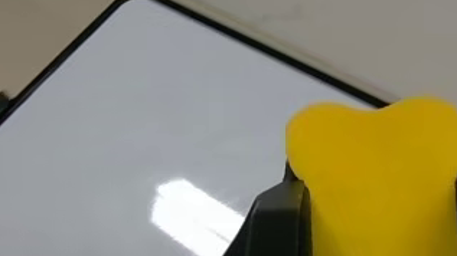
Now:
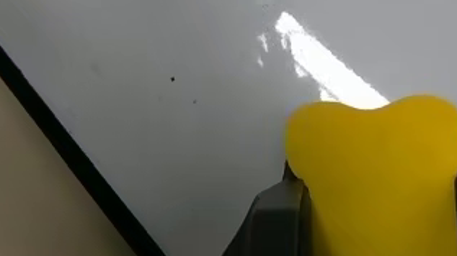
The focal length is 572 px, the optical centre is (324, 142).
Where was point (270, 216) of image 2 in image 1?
on the gripper
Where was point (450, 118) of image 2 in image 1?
moved
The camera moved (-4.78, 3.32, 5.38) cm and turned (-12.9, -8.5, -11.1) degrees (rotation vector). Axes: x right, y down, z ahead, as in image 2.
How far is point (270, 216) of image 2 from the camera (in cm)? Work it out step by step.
Same point in image 1: it moves with the camera, so can't triangulate
Depth by eye: about 7.7 cm
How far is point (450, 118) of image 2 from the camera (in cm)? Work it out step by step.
Same point in image 1: it moved, so can't triangulate
Depth by eye: about 10.2 cm
